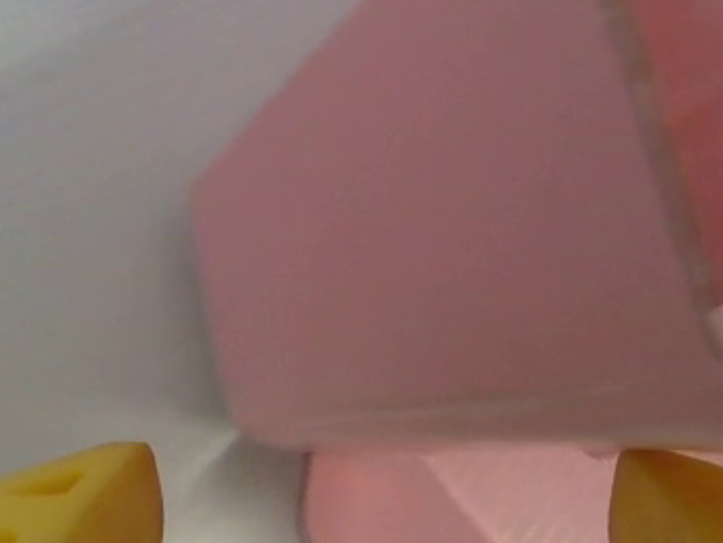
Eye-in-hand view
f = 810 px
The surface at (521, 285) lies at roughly 8 cm from the camera.
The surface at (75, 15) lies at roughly 15 cm from the camera.
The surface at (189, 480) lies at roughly 14 cm from the camera.
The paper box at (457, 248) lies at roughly 8 cm from the camera.
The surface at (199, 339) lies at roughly 15 cm from the camera.
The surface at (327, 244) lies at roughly 10 cm from the camera.
